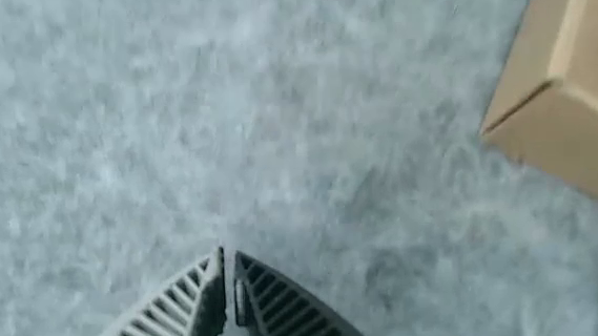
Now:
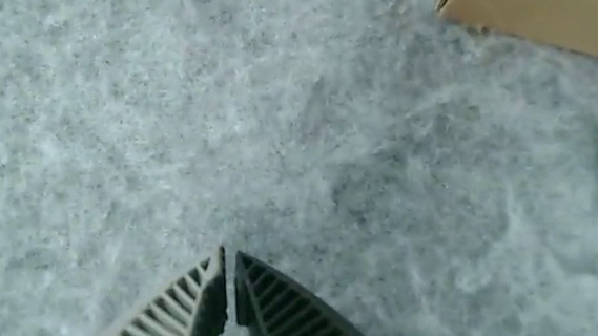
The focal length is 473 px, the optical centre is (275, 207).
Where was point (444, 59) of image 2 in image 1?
[482, 176]
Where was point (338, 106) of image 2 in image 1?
[384, 197]
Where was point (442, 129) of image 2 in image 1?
[474, 238]
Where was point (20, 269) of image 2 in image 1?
[51, 285]
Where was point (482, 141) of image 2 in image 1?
[507, 256]
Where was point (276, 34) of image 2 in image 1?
[338, 121]
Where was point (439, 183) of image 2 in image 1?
[464, 286]
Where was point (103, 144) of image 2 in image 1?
[161, 182]
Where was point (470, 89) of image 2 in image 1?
[501, 208]
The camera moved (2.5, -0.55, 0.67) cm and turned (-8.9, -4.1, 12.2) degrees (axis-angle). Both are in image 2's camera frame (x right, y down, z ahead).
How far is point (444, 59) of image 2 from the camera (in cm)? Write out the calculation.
Match in image 1: (482, 176)
Lens distortion: small
With the camera's turn undone = (482, 176) rotated by (8.9, 4.1, -12.2) degrees = (510, 49)
Shift in x = 510 - 444 = 66 px
Pixels from centre = 510 - 275 = 235 px
Depth = (focal length * move right - pixels from centre * move ahead) / shift = (473 * 2.5 - 235 * 0.67) / 66 = (1182.5 - 157.45) / 66 = 1025.05 / 66 = 15.5 cm
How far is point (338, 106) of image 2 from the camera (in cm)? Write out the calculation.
Match in image 1: (384, 197)
Lens distortion: small
With the camera's turn undone = (384, 197) rotated by (8.9, 4.1, -12.2) degrees = (410, 95)
Shift in x = 410 - 338 = 72 px
Pixels from centre = 410 - 275 = 135 px
Depth = (focal length * move right - pixels from centre * move ahead) / shift = (473 * 2.5 - 135 * 0.67) / 72 = (1182.5 - 90.45) / 72 = 1092.05 / 72 = 15.2 cm
